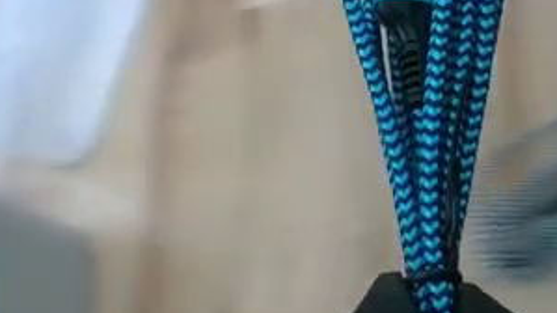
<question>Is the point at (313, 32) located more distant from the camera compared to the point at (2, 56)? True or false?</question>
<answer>False.</answer>
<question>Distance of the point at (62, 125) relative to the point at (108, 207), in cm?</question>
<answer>6.2 cm.</answer>
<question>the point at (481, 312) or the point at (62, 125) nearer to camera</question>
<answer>The point at (481, 312).</answer>
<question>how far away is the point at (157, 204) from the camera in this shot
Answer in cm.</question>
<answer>29.2 cm.</answer>
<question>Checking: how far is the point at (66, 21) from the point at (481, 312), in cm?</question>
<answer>33.5 cm.</answer>
